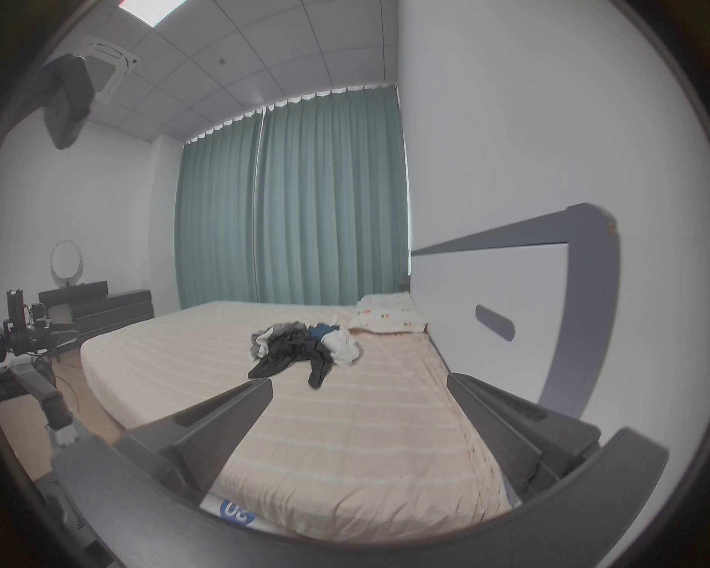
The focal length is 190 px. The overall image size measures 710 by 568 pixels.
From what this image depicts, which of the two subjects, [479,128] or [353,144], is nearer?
[479,128]

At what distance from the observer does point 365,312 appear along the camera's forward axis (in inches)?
42.48

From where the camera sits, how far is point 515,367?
246 millimetres

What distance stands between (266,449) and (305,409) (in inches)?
6.11

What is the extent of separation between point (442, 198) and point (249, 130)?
2.70 meters

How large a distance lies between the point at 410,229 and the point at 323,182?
1025mm

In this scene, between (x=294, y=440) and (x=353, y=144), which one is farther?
(x=353, y=144)

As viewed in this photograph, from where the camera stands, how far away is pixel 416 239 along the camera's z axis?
4.324 ft

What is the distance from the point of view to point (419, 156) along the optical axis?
1.08 metres

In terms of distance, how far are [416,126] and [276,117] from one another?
194.1 cm

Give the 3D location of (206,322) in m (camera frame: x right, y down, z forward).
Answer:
(-1.039, 0.271, 1.134)

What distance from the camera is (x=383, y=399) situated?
501 mm

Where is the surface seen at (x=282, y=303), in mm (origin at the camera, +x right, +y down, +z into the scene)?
(-824, 217, 2126)

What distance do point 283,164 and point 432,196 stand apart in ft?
6.07

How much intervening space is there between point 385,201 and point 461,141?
1449 millimetres

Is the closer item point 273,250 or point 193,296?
point 273,250

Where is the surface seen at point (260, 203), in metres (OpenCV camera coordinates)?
(-1.097, -0.938, 2.010)

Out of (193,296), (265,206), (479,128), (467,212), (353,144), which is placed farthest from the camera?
(193,296)

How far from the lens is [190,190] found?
2129 mm

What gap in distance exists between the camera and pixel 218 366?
0.64 metres

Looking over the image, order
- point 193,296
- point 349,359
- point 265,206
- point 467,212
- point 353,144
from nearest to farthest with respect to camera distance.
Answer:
point 467,212 → point 349,359 → point 353,144 → point 265,206 → point 193,296

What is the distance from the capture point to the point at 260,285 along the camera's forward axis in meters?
2.13

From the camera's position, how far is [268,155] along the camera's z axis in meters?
1.91
